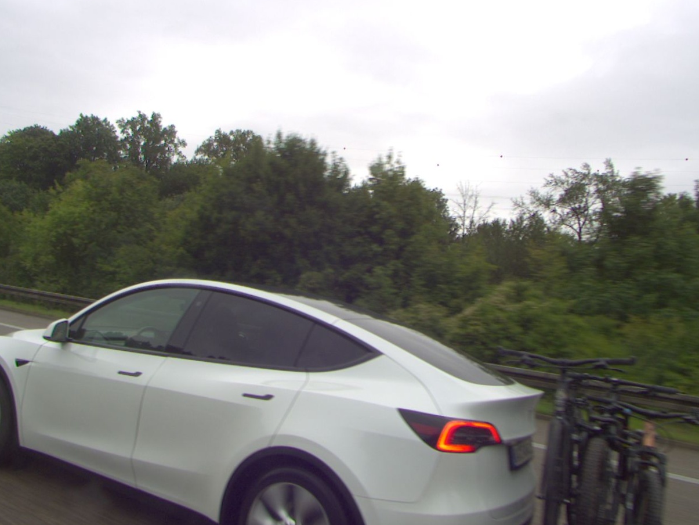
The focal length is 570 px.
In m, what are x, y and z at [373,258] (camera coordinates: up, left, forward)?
(0.12, -0.88, 21.04)

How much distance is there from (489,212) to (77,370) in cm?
5632

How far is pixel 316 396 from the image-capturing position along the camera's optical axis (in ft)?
9.53

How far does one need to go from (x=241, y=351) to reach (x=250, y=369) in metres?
0.15

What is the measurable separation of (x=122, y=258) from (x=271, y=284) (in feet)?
25.2

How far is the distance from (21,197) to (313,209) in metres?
67.9

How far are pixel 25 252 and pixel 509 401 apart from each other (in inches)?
1110

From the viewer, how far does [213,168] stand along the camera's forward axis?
22542mm

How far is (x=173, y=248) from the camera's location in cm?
2134

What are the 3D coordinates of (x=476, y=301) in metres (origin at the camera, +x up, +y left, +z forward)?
(-1.14, -3.86, 17.55)

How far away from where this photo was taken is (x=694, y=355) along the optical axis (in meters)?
14.8

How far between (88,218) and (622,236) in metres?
21.6

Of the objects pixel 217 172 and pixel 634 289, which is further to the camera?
pixel 217 172

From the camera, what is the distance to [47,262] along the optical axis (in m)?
26.4

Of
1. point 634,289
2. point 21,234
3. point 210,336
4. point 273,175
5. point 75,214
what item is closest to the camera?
point 210,336

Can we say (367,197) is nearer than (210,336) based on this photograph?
No

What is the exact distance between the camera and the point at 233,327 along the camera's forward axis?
3.37 metres

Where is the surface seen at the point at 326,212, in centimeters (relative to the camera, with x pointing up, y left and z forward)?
(169, 82, 2064)

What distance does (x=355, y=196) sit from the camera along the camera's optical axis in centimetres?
2281

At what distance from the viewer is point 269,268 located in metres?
20.1

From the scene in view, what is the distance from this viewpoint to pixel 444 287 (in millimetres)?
19031

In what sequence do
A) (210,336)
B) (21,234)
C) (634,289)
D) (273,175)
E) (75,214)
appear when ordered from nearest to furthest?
1. (210,336)
2. (634,289)
3. (273,175)
4. (75,214)
5. (21,234)

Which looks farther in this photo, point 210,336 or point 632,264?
point 632,264
